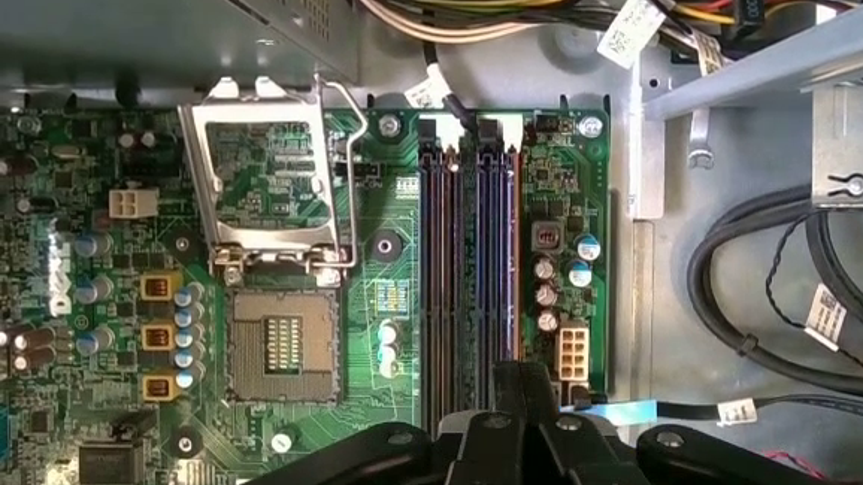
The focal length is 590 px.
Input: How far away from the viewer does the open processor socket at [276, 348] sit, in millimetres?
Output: 215
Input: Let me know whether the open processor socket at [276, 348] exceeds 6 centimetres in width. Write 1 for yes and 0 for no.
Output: 0
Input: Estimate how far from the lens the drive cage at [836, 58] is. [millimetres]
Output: 96
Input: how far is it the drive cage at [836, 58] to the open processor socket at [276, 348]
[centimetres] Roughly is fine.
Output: 19
